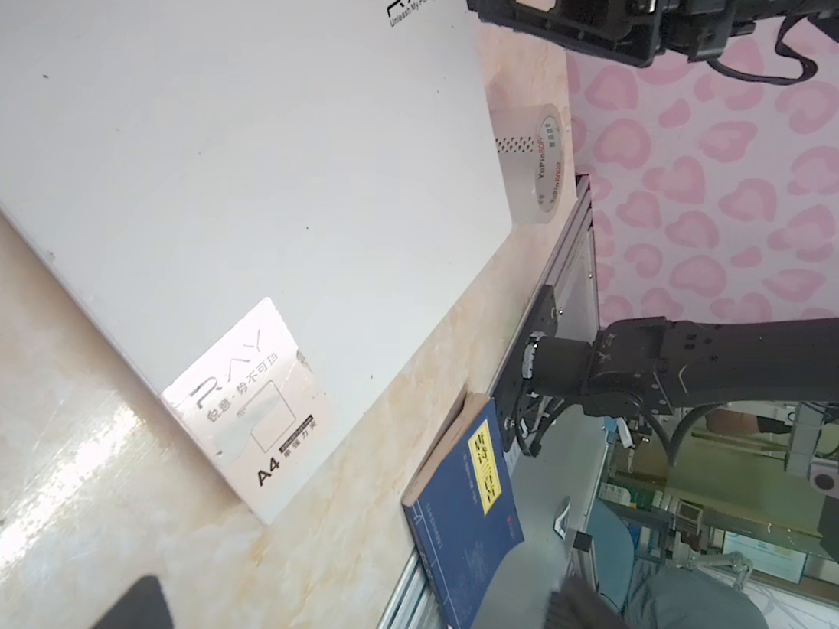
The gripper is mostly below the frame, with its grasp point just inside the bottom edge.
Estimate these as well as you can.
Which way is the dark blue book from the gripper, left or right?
Right.
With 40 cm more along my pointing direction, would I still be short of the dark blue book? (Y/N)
N.
